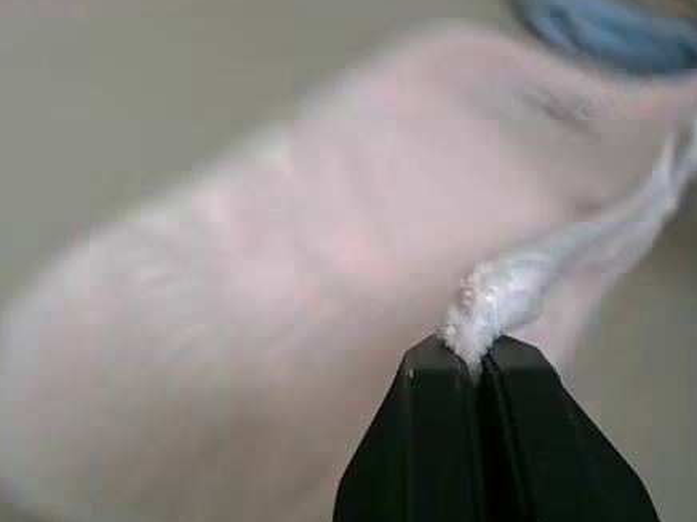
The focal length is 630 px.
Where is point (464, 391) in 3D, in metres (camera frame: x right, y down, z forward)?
(0.014, 0.015, 0.073)

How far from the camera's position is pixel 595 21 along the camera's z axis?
1.512ft

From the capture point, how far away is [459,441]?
6.5cm

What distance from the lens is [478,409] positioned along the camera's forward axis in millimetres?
77

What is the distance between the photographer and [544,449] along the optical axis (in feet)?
0.210

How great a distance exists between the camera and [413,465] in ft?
0.204

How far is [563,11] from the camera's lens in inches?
18.57

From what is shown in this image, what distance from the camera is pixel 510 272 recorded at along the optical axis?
0.099 meters

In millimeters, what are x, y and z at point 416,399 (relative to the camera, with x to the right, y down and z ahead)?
(8, 16, 71)

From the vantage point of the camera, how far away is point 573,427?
6.7 centimetres

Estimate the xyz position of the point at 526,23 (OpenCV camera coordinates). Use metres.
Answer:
(0.140, -0.187, 0.497)

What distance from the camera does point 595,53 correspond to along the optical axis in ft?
1.505
